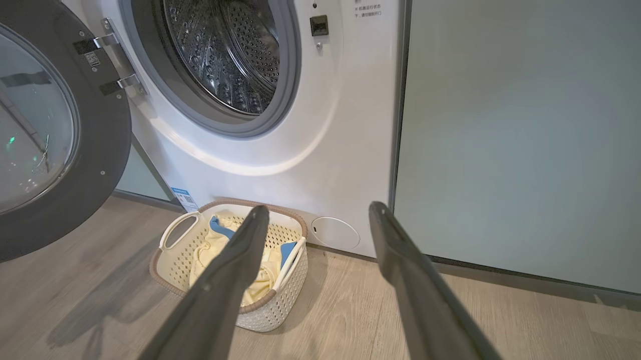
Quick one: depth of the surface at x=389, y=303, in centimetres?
49.6 centimetres

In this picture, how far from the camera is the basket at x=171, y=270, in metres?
0.506 metres

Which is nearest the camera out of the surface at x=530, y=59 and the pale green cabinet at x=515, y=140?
the surface at x=530, y=59

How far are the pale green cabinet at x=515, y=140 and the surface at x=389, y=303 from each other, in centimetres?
37.7 centimetres

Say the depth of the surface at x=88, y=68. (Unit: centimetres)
39.9 centimetres

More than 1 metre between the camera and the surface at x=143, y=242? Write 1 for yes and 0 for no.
0

